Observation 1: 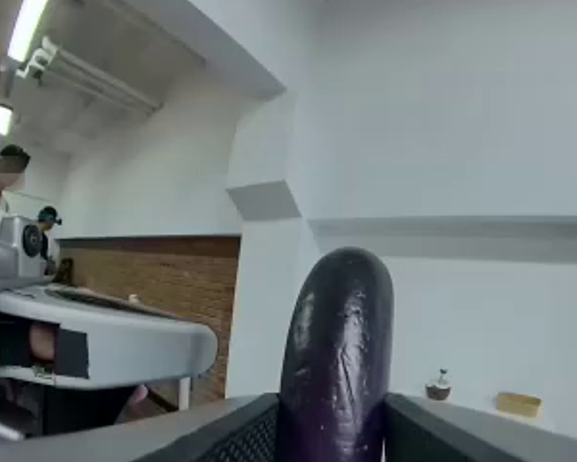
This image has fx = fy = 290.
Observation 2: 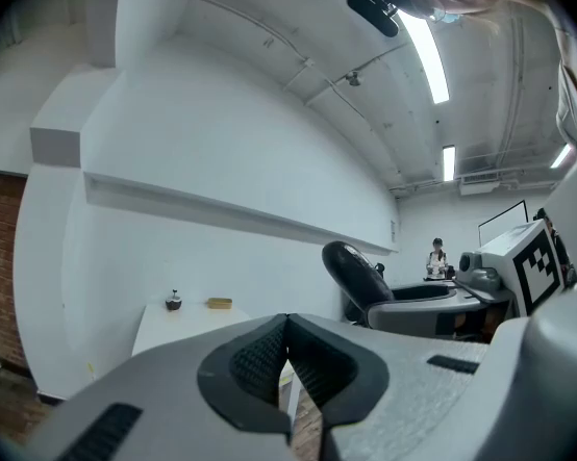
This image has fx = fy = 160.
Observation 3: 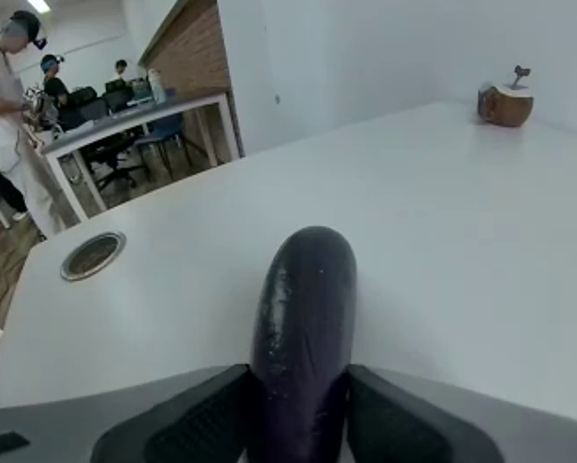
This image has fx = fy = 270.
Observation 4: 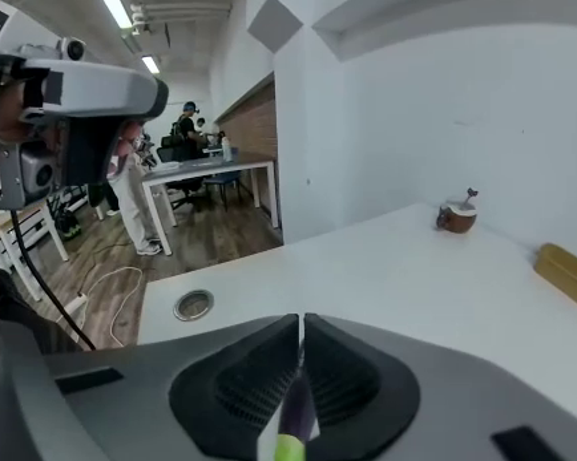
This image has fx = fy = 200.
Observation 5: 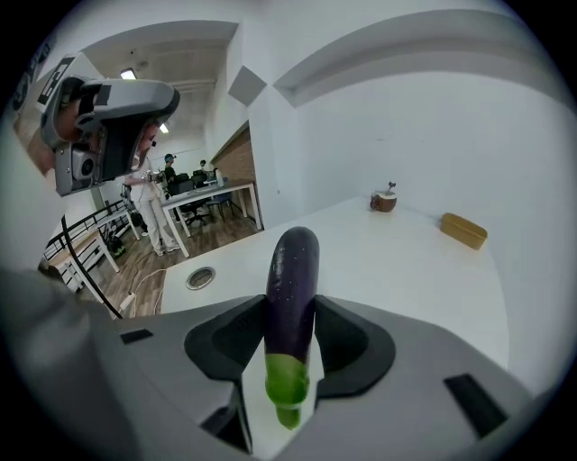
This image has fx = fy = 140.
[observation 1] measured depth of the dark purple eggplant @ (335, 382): 0.1 m
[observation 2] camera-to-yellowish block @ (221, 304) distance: 1.0 m
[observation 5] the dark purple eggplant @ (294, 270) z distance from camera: 0.1 m
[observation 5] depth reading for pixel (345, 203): 0.6 m
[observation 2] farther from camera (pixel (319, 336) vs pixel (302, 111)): pixel (302, 111)
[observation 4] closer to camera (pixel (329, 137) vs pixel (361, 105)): pixel (361, 105)
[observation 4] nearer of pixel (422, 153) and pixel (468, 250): pixel (468, 250)
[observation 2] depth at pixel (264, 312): 1.3 m
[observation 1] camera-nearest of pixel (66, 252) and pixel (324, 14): pixel (324, 14)
